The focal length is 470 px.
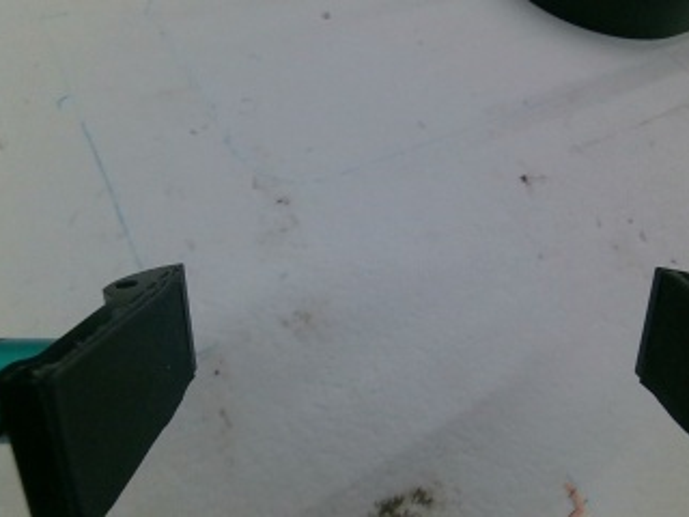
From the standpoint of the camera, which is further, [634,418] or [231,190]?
[231,190]

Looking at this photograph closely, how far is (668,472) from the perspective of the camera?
0.498 feet

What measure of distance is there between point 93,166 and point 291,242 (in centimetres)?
9.2

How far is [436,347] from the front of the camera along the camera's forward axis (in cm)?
17.0

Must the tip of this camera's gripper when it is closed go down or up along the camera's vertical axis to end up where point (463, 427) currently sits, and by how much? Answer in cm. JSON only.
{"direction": "down", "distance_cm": 4.9}

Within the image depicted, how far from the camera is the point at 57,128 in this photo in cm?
21.3

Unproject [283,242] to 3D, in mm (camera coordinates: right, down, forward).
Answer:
(-24, -7, 190)

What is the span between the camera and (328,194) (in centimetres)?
20.5

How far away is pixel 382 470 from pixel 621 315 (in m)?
0.116

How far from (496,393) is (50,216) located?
182 millimetres

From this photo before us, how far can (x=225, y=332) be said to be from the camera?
167mm

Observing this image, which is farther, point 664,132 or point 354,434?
point 664,132

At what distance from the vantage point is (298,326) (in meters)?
0.170

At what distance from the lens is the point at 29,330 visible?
163 mm

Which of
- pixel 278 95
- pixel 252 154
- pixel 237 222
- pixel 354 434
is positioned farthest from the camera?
pixel 278 95

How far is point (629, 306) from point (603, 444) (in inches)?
2.40

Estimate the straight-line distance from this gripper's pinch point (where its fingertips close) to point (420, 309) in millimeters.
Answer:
68

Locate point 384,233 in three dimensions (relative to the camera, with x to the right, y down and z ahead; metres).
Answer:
(0.017, -0.010, 0.196)

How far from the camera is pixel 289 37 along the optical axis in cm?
26.4

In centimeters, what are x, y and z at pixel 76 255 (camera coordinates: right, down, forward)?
(-10.0, -0.1, 17.9)

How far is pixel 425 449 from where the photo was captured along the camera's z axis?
15.1 cm

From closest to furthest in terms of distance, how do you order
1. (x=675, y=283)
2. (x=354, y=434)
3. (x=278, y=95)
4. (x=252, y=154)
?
(x=675, y=283), (x=354, y=434), (x=252, y=154), (x=278, y=95)

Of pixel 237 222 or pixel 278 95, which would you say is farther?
pixel 278 95

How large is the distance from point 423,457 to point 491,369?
41 millimetres

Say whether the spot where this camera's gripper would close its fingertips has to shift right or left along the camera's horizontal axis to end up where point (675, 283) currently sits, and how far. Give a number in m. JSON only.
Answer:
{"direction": "right", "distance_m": 0.047}

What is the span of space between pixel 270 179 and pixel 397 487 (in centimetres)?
13.2

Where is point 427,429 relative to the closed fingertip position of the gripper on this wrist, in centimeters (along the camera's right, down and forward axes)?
(1.2, 4.9, 4.1)
